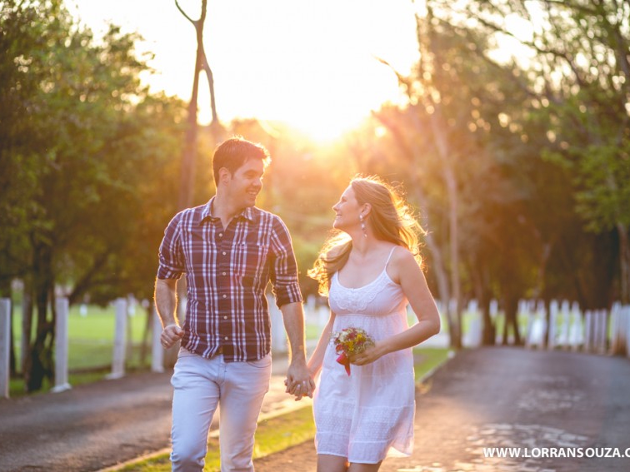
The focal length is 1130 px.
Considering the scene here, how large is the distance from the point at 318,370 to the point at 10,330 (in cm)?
999

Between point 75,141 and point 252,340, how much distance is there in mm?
13326

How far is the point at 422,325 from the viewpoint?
593 cm

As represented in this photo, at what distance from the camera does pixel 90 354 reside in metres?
34.1

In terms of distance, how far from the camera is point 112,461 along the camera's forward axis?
32.4ft

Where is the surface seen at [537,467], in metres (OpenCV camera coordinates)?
(1.96, 2.03, 9.88)

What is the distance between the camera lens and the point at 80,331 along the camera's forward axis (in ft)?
164

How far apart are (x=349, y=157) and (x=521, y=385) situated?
27.3 metres

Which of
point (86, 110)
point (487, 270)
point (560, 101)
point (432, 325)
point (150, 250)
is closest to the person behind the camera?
point (432, 325)

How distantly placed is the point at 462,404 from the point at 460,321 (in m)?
23.7

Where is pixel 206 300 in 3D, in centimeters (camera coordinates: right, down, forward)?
(-57, 34, 591)

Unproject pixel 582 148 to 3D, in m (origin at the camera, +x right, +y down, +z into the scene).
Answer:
(8.53, -2.80, 35.93)

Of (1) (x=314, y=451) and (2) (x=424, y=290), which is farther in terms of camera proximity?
(1) (x=314, y=451)

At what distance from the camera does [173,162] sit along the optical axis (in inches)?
1023

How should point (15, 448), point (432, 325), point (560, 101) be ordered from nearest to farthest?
1. point (432, 325)
2. point (15, 448)
3. point (560, 101)

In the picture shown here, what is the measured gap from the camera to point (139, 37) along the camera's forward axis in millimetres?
19571

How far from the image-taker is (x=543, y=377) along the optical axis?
869 inches

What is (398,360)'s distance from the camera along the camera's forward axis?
598 cm

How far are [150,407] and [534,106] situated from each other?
25906mm

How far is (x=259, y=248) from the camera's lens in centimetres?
607

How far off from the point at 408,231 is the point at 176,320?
1.41 m

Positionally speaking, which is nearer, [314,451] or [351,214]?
[351,214]

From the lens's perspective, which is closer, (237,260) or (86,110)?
(237,260)
